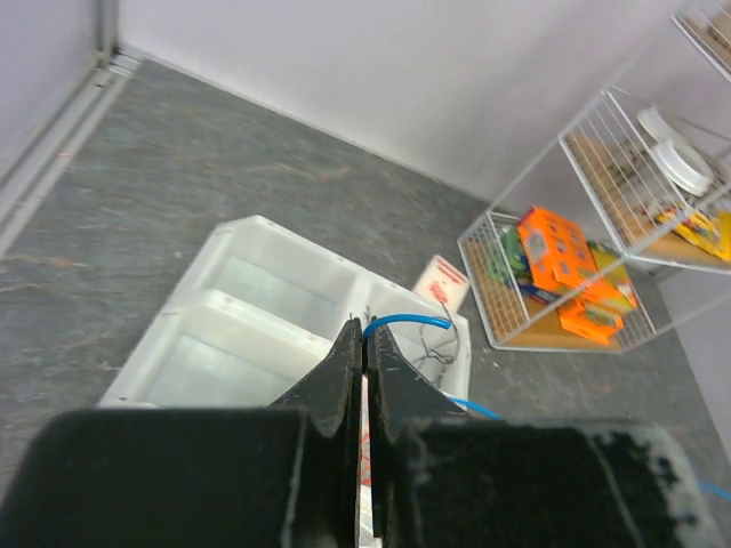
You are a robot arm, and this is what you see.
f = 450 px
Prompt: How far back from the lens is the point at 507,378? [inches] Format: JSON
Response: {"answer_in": 25.3}

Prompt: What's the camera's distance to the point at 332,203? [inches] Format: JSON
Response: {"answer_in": 26.7}

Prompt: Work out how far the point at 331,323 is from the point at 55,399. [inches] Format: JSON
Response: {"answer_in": 10.8}

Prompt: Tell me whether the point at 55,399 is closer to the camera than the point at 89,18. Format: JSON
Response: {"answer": true}

